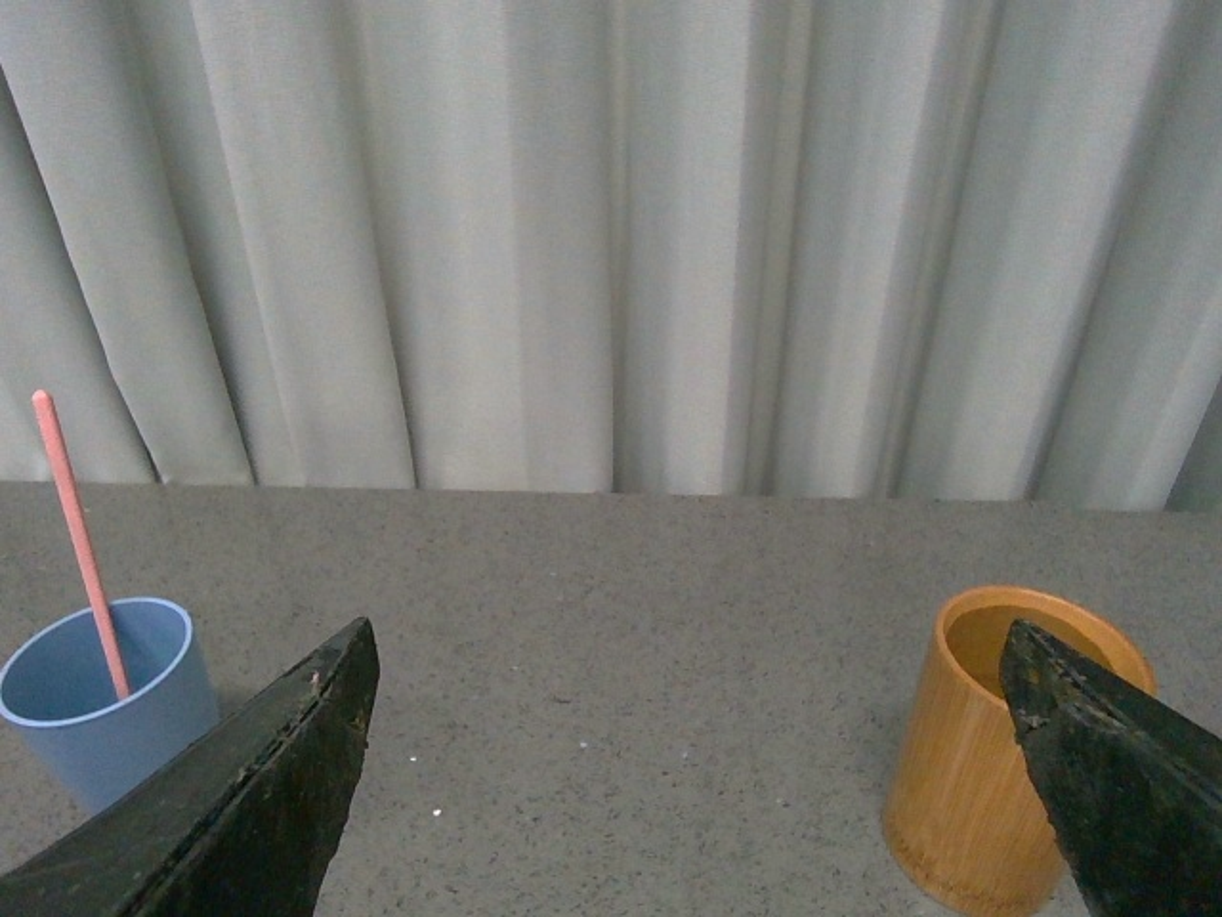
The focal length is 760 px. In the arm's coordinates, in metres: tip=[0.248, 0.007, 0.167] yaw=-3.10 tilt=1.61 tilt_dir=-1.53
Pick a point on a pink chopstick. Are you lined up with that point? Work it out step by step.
Pink chopstick: at (73, 505)
Spot straight below the gripper: below the image
Gap right in the image ≈ -0.244 m
Gap up in the image ≈ 0.202 m
Image right, in the arm's axes = (cos(yaw), sin(yaw)) = (cos(-3.10), sin(-3.10)) = (-0.999, -0.042)
Image up, in the arm's axes = (-sin(yaw), cos(yaw)) = (0.042, -0.999)
Move = gap right × image right + gap up × image up = -0.244 × (-0.999, -0.042) + 0.202 × (0.042, -0.999) = (0.252, -0.192) m
Goal = tip + move = (0.248, 0.007) + (0.252, -0.192) = (0.500, -0.185) m
Length of the move = √(0.252² + (-0.192)²) = 0.317 m
Lined up (within 0.02 m)? 0.317 ≥ 0.02, so no
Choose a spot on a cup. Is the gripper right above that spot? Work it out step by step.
Cup: at (100, 744)
Spot straight below the gripper: below the image
Gap right in the image ≈ -0.231 m
Gap up in the image ≈ 0.150 m
Image right, in the arm's axes = (cos(yaw), sin(yaw)) = (cos(-3.10), sin(-3.10)) = (-0.999, -0.042)
Image up, in the arm's axes = (-sin(yaw), cos(yaw)) = (0.042, -0.999)
Move = gap right × image right + gap up × image up = -0.231 × (-0.999, -0.042) + 0.150 × (0.042, -0.999) = (0.237, -0.140) m
Goal = tip + move = (0.248, 0.007) + (0.237, -0.140) = (0.485, -0.133) m
Length of the move = √(0.237² + (-0.140)²) = 0.275 m
Lined up (within 0.02 m)? 0.275 ≥ 0.02, so no
